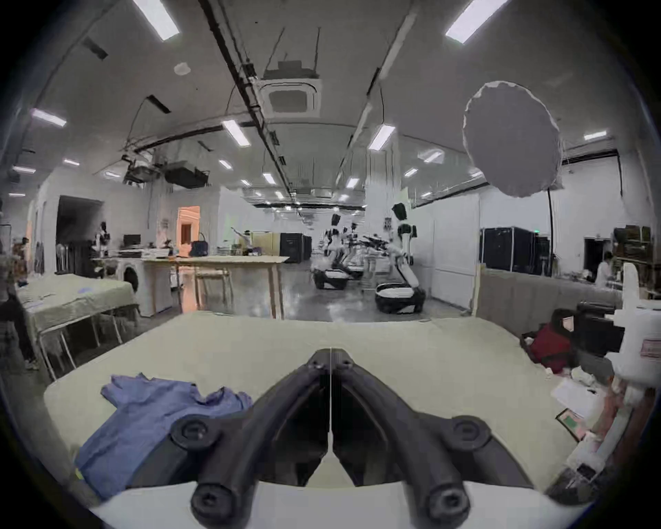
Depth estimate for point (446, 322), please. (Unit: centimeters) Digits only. 107.0
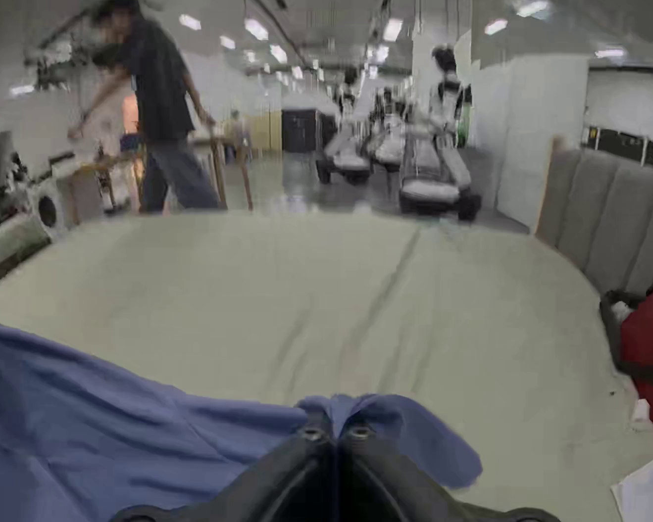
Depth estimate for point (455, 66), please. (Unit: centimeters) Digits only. 183.6
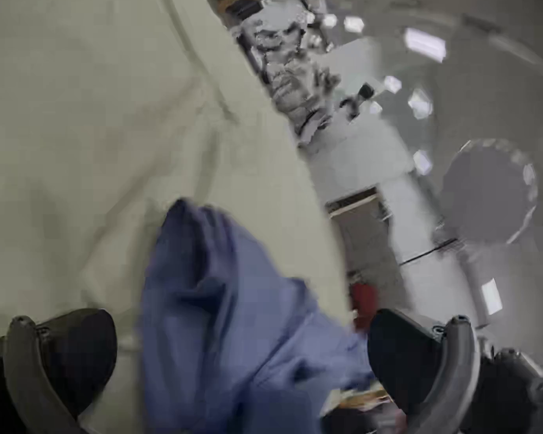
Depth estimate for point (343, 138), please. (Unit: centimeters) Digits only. 348.4
